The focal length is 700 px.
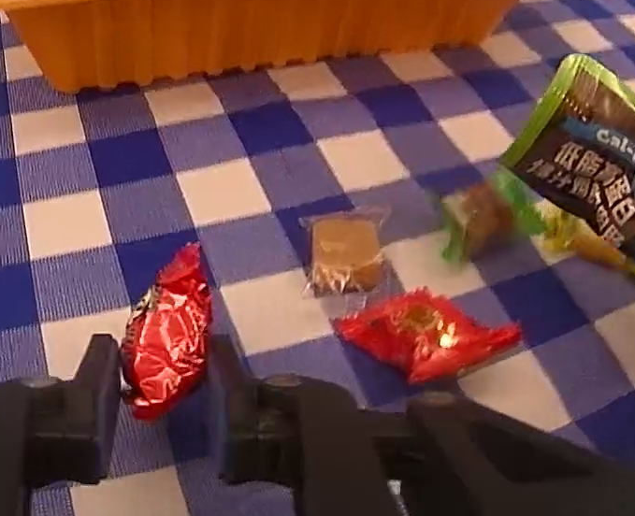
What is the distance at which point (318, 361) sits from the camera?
0.204 m

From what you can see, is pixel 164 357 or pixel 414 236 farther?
pixel 414 236

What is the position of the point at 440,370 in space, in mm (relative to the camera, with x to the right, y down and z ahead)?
(33, 30, 182)

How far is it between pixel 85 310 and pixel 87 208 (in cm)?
4.5

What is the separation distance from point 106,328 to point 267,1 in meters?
0.143

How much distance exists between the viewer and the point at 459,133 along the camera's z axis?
0.934 ft

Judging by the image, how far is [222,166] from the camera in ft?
0.836

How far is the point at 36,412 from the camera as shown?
0.091 m

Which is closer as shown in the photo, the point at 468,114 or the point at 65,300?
the point at 65,300

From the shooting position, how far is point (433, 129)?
28.4cm

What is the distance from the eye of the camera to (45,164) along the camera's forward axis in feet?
0.805

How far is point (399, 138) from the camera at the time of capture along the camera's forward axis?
0.277m

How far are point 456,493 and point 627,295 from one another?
0.181 meters

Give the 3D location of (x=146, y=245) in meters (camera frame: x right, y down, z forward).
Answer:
(-0.057, -0.004, 0.226)

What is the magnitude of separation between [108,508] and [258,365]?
0.196ft

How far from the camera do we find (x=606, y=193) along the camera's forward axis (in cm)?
19.7

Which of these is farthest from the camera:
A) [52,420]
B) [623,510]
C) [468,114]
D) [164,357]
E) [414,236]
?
[468,114]

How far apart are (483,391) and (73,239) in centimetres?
14.1

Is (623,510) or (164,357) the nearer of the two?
(623,510)

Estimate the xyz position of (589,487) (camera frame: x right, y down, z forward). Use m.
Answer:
(0.033, 0.027, 0.074)

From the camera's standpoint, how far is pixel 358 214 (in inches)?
9.25

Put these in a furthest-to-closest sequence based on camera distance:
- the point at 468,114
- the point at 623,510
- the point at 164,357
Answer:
the point at 468,114
the point at 164,357
the point at 623,510

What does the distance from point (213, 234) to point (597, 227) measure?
126 mm
